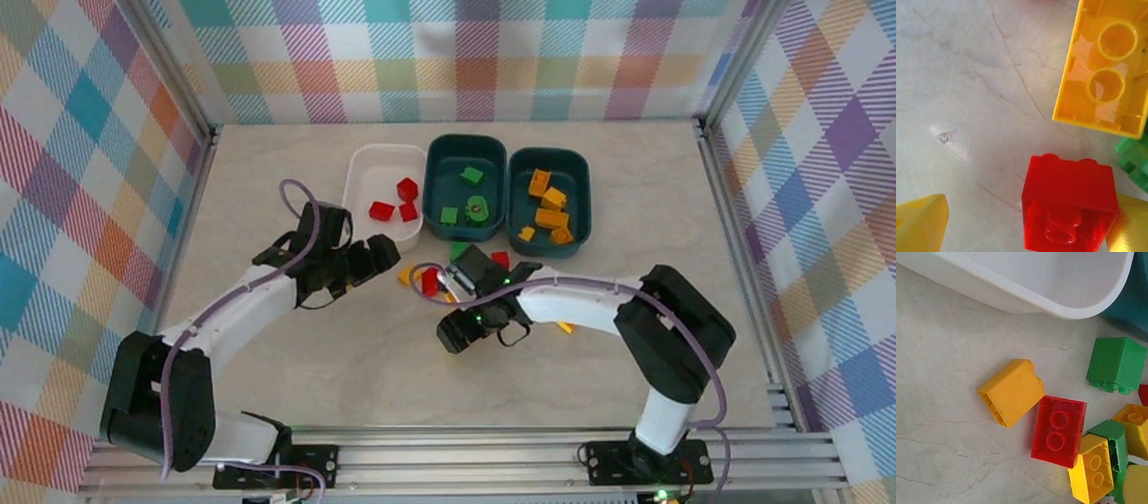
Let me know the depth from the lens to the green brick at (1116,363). About 22.4 cm.
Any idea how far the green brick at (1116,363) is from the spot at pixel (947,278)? About 14.9 cm.
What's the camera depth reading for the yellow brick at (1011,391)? About 18.4 cm.
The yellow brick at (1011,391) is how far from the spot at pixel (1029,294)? About 7.6 cm.
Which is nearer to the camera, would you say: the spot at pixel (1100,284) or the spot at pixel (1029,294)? The spot at pixel (1029,294).
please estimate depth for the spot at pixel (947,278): About 13.8 cm.
